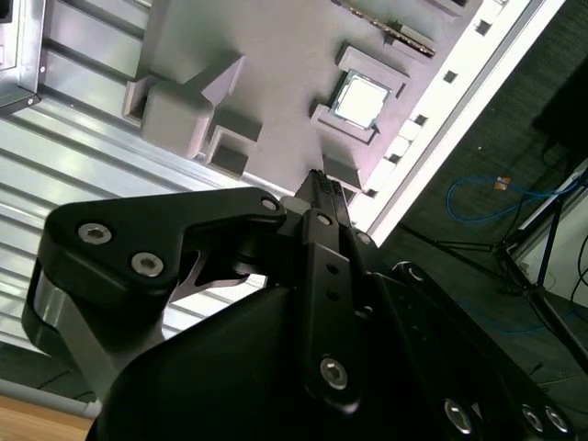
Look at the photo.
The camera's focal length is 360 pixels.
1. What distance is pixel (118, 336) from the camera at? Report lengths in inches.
2.7 in
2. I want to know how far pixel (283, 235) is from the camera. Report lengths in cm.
11.3 cm
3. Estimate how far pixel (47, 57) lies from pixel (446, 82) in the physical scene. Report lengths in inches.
12.9 in
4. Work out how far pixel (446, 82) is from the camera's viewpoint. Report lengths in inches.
11.6 in
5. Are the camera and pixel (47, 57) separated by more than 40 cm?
No
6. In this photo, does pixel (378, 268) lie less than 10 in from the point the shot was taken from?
Yes
